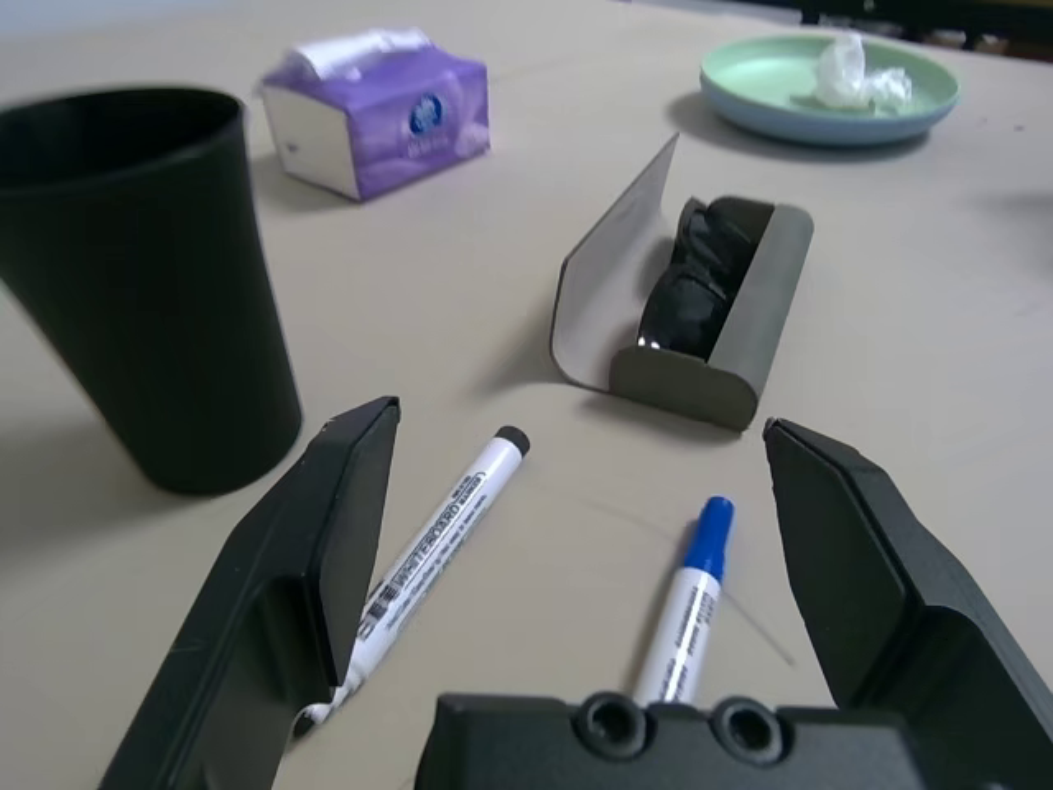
From the camera's view, to catch the black cap at (510, 432) before it topples sideways into the white tissue, put the support on its left or right side?
right
If the image were mistakenly rotated a full 360 degrees, which side of centre would the white tissue land on, right or left?
right
Looking at a see-through print of this image from behind, is the blue cap at (703, 555) to the right or left of the black cap at (510, 432)?
left
